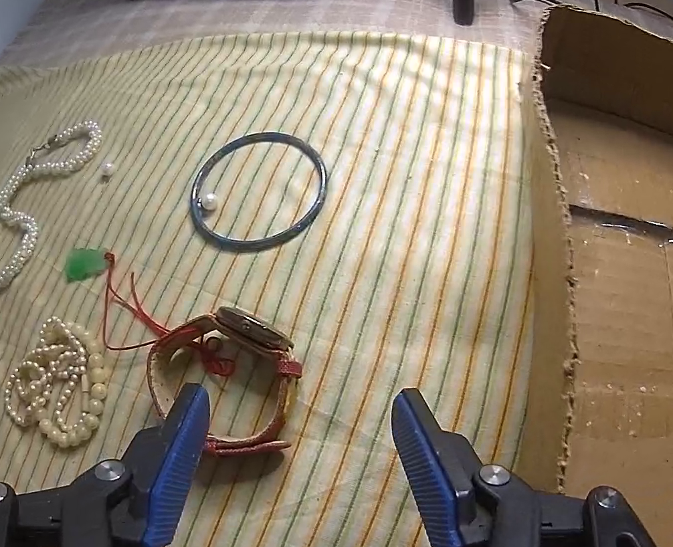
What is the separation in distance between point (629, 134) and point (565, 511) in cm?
21.8

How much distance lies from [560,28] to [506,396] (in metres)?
0.18

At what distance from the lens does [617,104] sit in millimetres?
188

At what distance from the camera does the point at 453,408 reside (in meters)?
0.15

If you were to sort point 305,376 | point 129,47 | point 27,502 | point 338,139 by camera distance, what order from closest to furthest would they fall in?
point 27,502, point 305,376, point 338,139, point 129,47

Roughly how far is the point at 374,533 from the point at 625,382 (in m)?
0.12

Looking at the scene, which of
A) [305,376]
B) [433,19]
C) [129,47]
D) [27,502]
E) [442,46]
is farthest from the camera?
[129,47]

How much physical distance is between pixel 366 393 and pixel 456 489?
8.6 centimetres

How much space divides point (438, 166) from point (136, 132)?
7.36 inches

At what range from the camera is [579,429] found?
0.13 meters

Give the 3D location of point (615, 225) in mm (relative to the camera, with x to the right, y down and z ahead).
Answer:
(138, -24, 167)

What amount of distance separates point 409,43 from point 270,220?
15.3 cm

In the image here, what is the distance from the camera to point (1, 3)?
12.58 inches

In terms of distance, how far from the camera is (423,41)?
0.23m

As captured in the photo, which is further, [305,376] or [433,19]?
[433,19]

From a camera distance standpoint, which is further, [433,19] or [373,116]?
[433,19]

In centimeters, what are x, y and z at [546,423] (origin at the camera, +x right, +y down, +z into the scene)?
(6.5, 4.5, 10.8)

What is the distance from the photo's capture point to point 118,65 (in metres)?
0.27

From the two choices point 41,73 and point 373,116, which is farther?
point 41,73

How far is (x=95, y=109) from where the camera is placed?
0.25 metres

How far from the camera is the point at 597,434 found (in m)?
0.13

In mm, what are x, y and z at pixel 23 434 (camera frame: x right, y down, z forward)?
(-165, 86, 159)

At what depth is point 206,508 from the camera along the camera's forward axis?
0.14 metres
